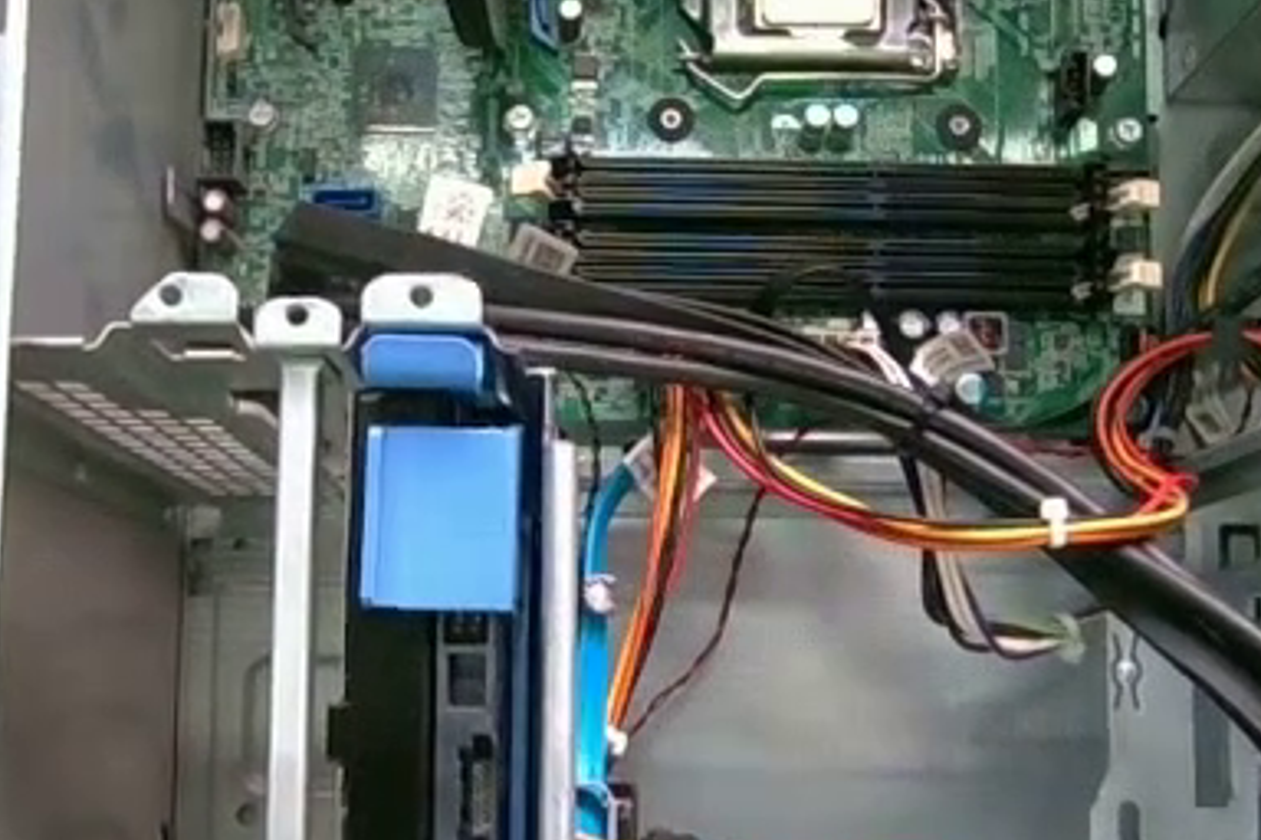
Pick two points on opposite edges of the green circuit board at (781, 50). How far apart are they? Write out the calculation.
True size ~ 24.3 cm
Edge pixels: (211, 50), (1144, 50)
Size in the image = 1144 - 211 = 933 px
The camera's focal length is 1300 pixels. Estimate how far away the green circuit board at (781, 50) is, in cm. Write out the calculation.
Distance = focal length * true size / size in the image = 1300 * 24.3 / 933 = 33.9 cm
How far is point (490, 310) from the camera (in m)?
0.26
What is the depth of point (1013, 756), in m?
0.34
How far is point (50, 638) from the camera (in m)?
0.25
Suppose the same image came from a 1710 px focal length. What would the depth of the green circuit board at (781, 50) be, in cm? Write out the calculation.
Distance = focal length * true size / size in the image = 1710 * 24.3 / 933 = 44.5 cm
